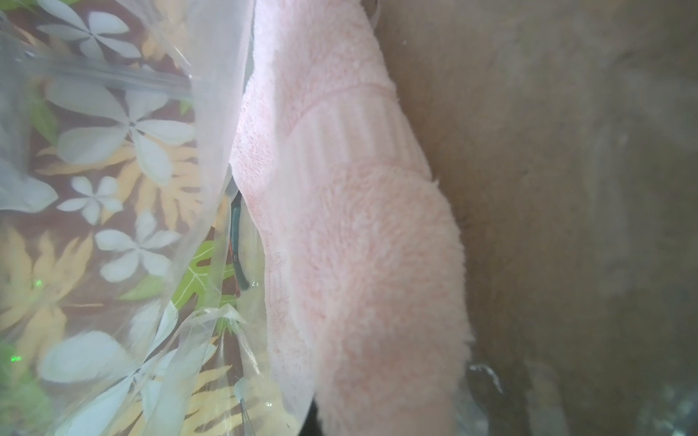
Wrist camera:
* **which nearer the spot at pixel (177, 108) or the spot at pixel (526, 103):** The spot at pixel (526, 103).
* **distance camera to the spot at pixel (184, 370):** 0.540 m.
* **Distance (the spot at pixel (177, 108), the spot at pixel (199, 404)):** 0.663 m.
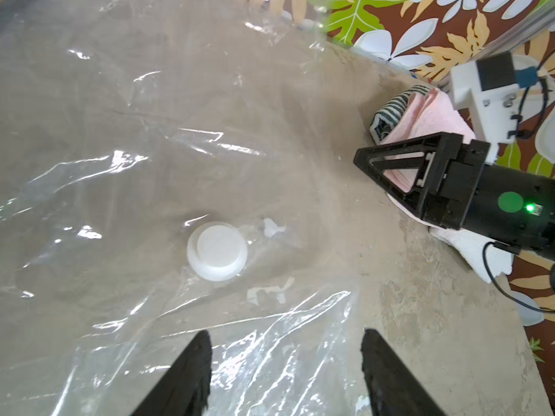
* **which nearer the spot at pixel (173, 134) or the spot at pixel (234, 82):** The spot at pixel (173, 134).
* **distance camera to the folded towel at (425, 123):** 0.433 m.
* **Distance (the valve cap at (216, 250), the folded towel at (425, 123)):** 0.393 m.
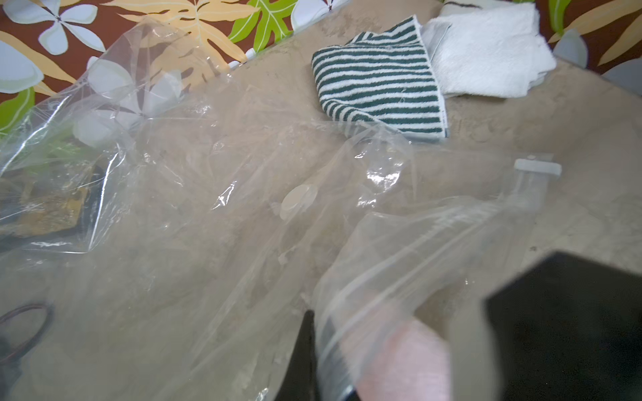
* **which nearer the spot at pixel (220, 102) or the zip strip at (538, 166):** The zip strip at (538, 166).
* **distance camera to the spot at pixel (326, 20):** 0.527 m.
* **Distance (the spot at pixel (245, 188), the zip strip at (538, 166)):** 0.428 m.
